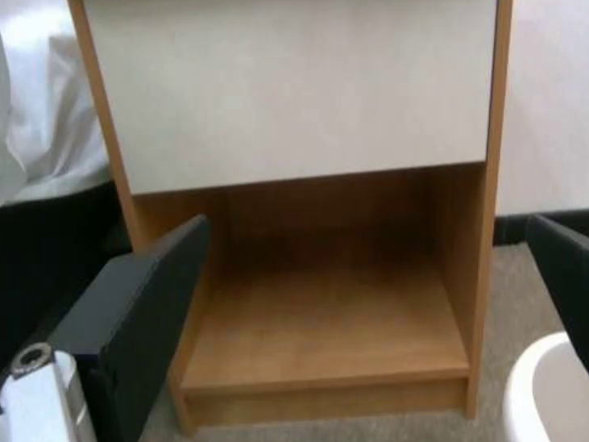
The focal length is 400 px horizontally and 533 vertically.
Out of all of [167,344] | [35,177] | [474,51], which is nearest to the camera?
[167,344]

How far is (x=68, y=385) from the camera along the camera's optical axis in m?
0.072

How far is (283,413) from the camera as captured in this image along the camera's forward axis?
54.1 centimetres

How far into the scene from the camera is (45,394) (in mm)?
71

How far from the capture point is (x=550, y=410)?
216 millimetres

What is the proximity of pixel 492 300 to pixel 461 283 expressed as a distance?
224mm

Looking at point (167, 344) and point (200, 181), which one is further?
point (200, 181)

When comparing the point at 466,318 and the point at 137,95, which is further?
the point at 466,318

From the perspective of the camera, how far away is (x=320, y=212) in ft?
2.478

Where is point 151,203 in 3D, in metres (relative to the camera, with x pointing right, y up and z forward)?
(-0.160, 0.015, 0.460)

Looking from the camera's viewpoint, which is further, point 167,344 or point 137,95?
point 137,95

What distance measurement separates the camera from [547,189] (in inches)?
28.38

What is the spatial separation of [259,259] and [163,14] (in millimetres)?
408

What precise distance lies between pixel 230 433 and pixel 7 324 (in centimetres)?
27.7

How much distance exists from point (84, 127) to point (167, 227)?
4.75 inches

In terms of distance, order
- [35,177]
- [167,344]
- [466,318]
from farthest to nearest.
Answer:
[466,318] > [35,177] > [167,344]

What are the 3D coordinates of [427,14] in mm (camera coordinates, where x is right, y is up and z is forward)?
(116, 136, 336)

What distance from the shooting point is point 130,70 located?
38.1 centimetres

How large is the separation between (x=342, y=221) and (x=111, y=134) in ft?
1.465

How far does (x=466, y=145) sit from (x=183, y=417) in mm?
440

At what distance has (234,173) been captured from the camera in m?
0.409

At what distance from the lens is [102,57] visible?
0.379 meters

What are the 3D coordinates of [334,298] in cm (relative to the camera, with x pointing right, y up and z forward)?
(6.3, -8.9, 60.7)
